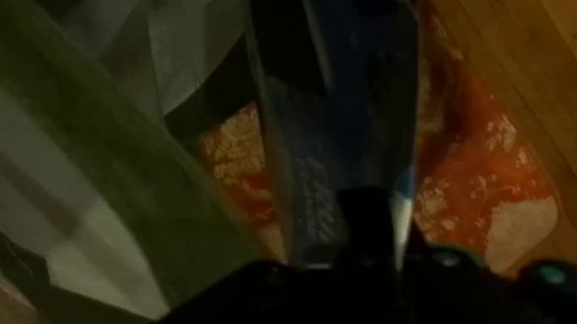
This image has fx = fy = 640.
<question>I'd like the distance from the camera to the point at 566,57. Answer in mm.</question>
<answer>1334</answer>
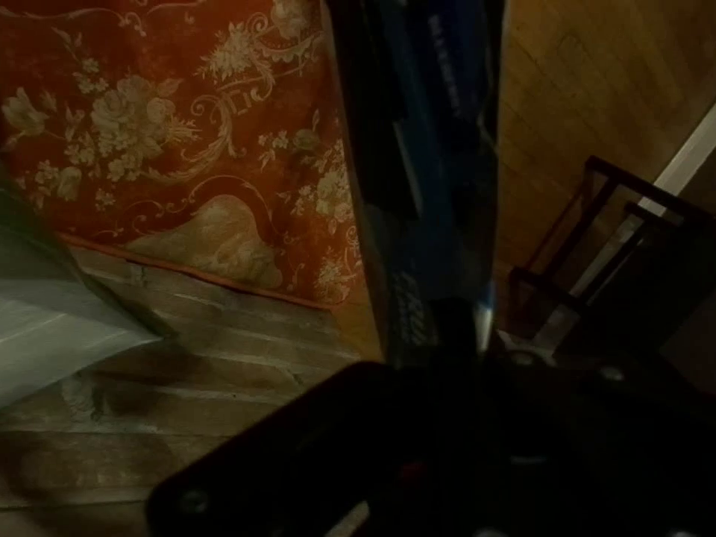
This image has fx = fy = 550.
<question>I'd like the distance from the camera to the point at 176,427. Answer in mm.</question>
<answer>437</answer>
